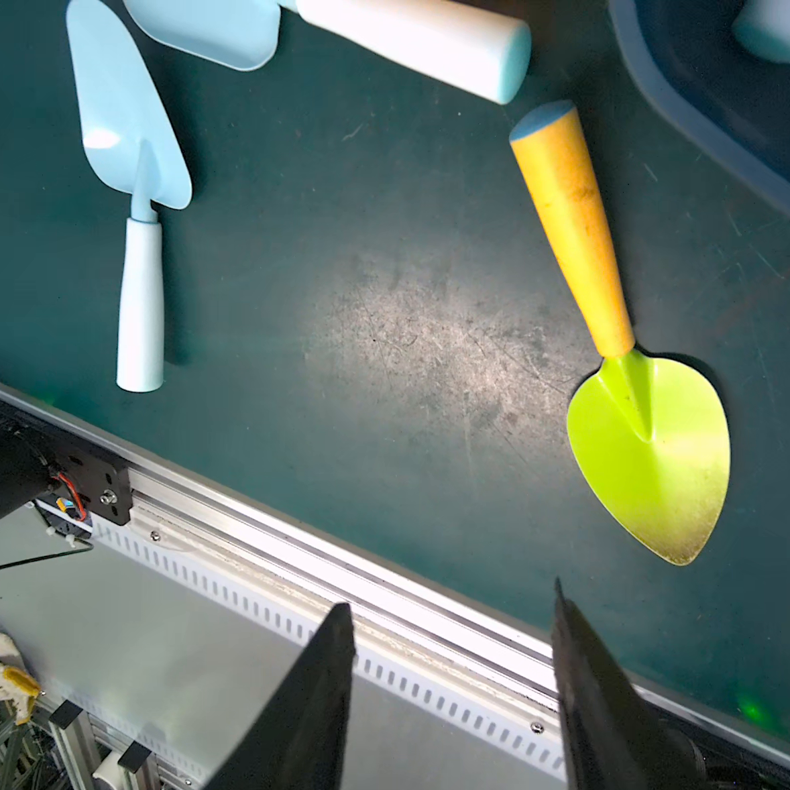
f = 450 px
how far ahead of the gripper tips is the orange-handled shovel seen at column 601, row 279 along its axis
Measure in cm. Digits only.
12.5
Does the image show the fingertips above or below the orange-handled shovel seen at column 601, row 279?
below
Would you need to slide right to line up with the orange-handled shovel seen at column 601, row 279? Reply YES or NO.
YES
